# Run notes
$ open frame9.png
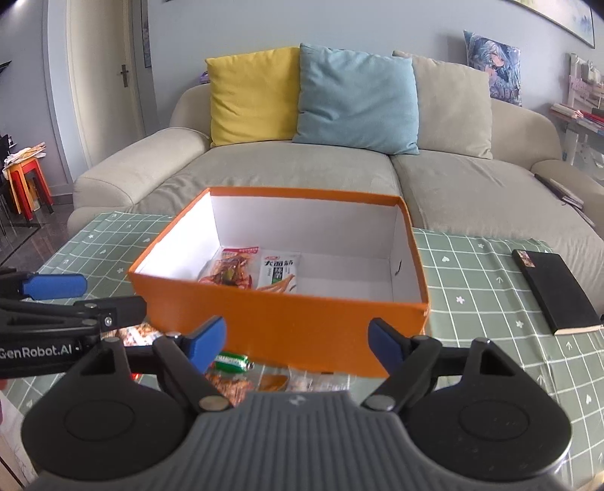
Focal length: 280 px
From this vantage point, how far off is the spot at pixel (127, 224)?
~57.5 cm

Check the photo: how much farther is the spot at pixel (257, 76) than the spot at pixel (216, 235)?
~45.3 cm

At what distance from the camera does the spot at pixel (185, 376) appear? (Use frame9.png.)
~6.5 cm

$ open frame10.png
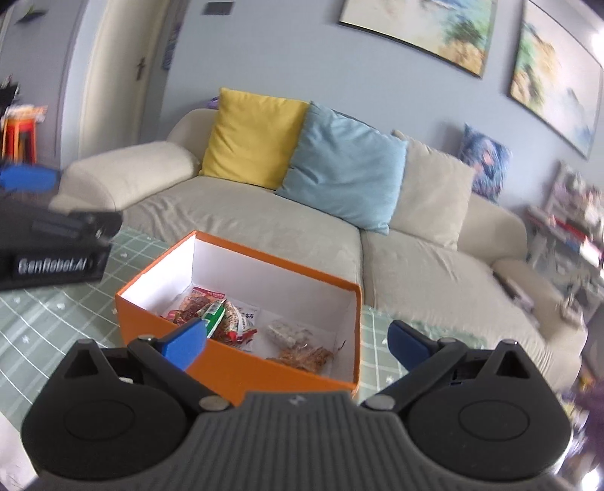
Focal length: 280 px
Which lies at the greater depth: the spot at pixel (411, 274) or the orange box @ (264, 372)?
the spot at pixel (411, 274)

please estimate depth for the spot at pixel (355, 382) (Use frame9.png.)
~27.5 cm

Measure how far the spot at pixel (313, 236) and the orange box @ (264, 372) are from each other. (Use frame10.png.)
~57.9 cm

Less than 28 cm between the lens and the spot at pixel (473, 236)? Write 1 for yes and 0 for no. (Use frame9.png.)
0

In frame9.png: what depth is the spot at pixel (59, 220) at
~165.1 cm

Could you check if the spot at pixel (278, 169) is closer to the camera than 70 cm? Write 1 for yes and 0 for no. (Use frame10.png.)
0

